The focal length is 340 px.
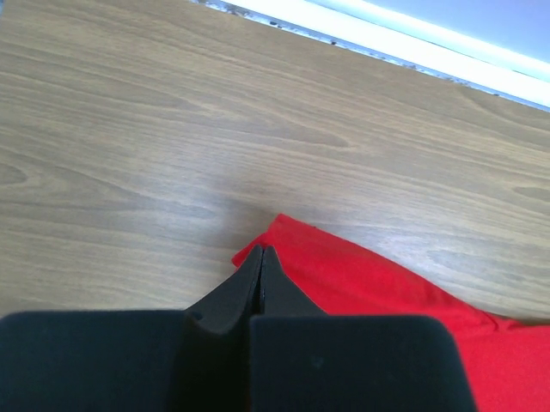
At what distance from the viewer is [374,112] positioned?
0.262 m

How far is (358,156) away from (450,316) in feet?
0.480

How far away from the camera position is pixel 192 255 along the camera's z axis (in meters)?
0.250

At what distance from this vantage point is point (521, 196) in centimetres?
27.8

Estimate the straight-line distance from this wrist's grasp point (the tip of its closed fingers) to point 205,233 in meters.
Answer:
0.112

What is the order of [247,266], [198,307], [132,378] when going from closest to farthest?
[132,378], [198,307], [247,266]

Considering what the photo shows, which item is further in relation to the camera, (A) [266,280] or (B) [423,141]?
(B) [423,141]

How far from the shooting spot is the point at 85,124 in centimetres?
23.9

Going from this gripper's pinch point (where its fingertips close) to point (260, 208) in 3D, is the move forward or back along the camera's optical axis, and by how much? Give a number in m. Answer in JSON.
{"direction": "forward", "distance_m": 0.106}

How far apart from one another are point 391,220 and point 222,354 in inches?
9.47

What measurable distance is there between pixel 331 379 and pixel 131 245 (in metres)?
0.244

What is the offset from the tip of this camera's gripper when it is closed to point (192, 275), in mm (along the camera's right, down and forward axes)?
(-57, 30, 101)

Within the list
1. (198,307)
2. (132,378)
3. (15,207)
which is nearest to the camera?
(132,378)

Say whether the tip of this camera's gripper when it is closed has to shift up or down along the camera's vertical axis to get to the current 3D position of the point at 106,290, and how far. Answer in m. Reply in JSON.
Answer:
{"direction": "down", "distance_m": 0.040}

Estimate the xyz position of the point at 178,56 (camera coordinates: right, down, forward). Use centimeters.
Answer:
(-7.2, -11.3, 24.5)

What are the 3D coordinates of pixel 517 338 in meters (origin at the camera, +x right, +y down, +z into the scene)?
(0.201, 0.107, 0.277)

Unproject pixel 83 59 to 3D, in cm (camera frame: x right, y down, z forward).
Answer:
(-13.8, -10.8, 23.8)

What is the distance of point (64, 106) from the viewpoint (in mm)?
237

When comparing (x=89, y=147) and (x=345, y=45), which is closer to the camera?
(x=89, y=147)

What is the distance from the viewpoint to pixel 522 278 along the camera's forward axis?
28.0 cm

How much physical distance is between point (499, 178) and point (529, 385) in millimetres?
176

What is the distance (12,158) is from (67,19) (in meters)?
0.106

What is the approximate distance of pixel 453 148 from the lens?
270 millimetres

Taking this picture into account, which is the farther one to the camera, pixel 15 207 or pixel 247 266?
pixel 15 207

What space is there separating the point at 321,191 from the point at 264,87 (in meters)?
0.090

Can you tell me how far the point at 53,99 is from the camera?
237 millimetres

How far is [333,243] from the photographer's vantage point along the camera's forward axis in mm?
256
